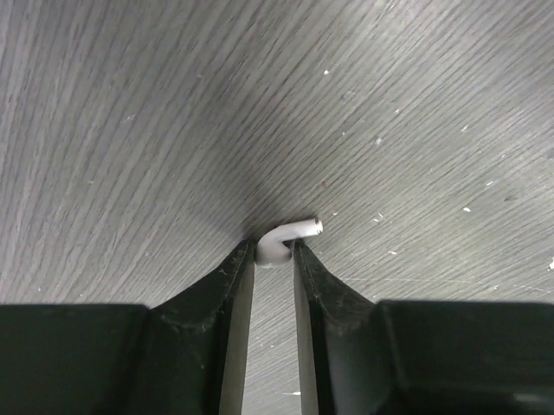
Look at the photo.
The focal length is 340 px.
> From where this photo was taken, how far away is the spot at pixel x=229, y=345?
3.1 inches
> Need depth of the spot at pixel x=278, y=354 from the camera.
8.5 inches
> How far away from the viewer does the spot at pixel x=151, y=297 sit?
7.1 inches
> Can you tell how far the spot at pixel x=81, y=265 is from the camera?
6.5 inches
